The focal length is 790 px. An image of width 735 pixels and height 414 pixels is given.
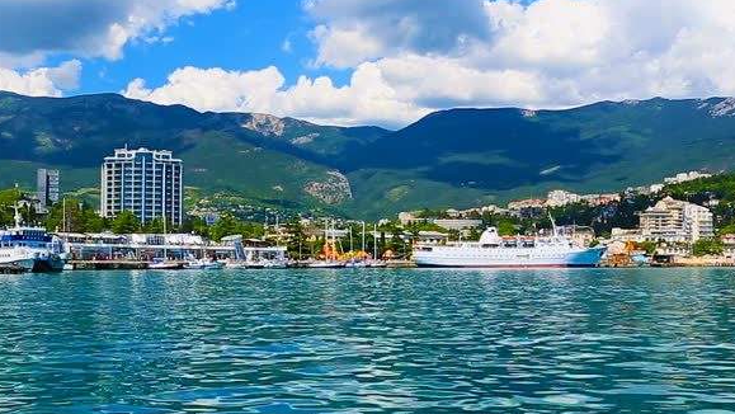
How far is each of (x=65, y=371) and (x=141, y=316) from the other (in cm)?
1539

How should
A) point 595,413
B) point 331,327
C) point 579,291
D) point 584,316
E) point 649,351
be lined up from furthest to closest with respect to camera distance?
point 579,291, point 584,316, point 331,327, point 649,351, point 595,413

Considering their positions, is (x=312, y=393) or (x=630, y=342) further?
(x=630, y=342)

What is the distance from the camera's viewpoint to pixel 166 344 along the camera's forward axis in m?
20.1

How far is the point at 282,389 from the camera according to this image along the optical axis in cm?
1319

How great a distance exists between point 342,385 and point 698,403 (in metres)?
5.66

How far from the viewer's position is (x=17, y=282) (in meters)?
66.6

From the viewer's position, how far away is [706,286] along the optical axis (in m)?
63.3

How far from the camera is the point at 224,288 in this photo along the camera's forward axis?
58336mm

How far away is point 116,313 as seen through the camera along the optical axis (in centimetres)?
3200

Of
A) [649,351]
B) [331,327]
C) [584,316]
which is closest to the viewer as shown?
[649,351]

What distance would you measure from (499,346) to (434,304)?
18510 mm

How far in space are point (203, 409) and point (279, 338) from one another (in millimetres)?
10506

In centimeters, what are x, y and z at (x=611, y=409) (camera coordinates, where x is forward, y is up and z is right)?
(1158, -296, 355)

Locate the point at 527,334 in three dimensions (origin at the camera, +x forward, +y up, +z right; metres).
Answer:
(22.90, -3.69, 4.61)

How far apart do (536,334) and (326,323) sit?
7.42m

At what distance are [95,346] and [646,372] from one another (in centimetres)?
1304

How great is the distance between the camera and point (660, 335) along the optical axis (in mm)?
22836

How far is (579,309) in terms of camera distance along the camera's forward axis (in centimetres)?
3437

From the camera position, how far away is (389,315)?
100.0ft

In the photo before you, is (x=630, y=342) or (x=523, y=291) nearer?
(x=630, y=342)

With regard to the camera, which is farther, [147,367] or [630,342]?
[630,342]

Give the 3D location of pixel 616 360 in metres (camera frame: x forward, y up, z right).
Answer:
(17.33, -3.34, 5.40)
